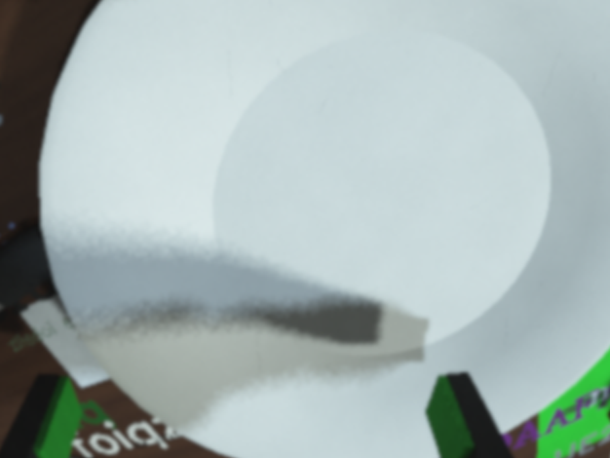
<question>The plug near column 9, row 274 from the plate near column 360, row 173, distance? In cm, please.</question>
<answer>9.0 centimetres</answer>
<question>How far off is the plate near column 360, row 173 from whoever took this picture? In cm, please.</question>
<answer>10.8 centimetres</answer>
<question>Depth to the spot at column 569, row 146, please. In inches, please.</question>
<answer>4.2 inches</answer>
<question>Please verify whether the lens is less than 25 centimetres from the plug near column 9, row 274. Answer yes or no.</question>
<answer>yes</answer>
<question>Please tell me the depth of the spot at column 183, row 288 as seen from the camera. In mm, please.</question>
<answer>110 millimetres</answer>
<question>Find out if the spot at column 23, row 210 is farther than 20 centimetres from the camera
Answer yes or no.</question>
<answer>no</answer>
